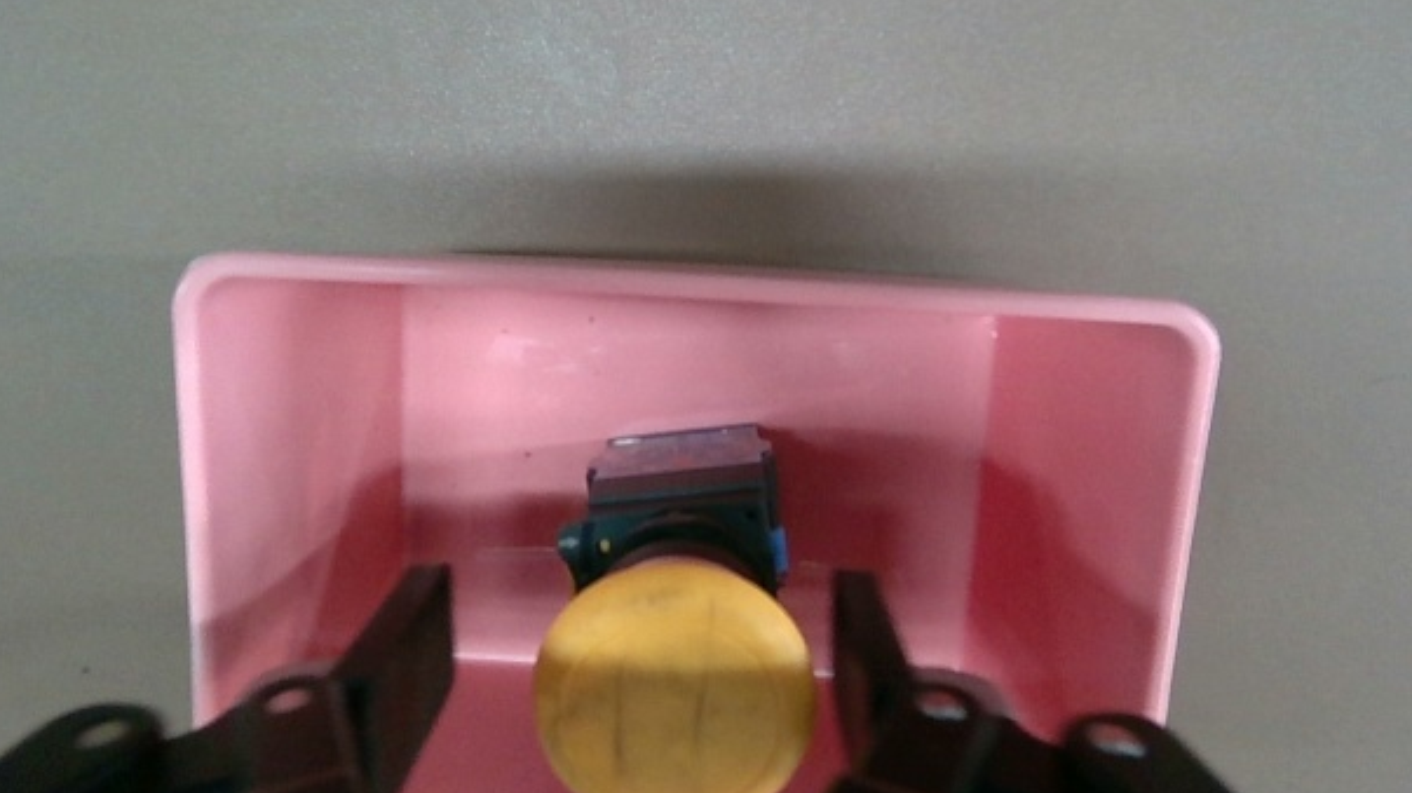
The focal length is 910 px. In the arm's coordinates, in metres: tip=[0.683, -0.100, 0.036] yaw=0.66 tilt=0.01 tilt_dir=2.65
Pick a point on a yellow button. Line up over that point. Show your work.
Yellow button: at (671, 672)
Where the gripper would land: (647, 613)
Error right in the picture: about 0.006 m
Error up in the picture: about 0.011 m, ignoring height (the point only appears below the landing spot because of the viewpoint)
Picture right, in the arm's axes = (cos(yaw), sin(yaw)) = (cos(0.66), sin(0.66)) = (0.790, 0.613)
Picture up, in the arm's axes = (-sin(yaw), cos(yaw)) = (-0.613, 0.790)
Move = error right * picture right + error up * picture up = 0.006 * (0.790, 0.613) + 0.011 * (-0.613, 0.790) = (-0.002, 0.012) m
Target = tip + move = (0.683, -0.100) + (-0.002, 0.012) = (0.681, -0.088) m
Distance to move = sqrt((-0.002)^2 + 0.012^2) = 0.012 m
Lined up before moving (within 0.02 m)? 0.012 < 0.02, so yes
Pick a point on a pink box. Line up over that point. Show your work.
Pink box: at (990, 449)
Where the gripper would land: (647, 613)
Error right in the picture: about 0.073 m
Error up in the picture: about 0.018 m
Picture right, in the arm's axes = (cos(yaw), sin(yaw)) = (cos(0.66), sin(0.66)) = (0.790, 0.613)
Picture up, in the arm's axes = (-sin(yaw), cos(yaw)) = (-0.613, 0.790)
Move = error right * picture right + error up * picture up = 0.073 * (0.790, 0.613) + 0.018 * (-0.613, 0.790) = (0.047, 0.059) m
Target = tip + move = (0.683, -0.100) + (0.047, 0.059) = (0.730, -0.041) m
Distance to move = sqrt(0.047^2 + 0.059^2) = 0.075 m
Lined up before moving (within 0.02 m)? 0.075 >= 0.02, so no
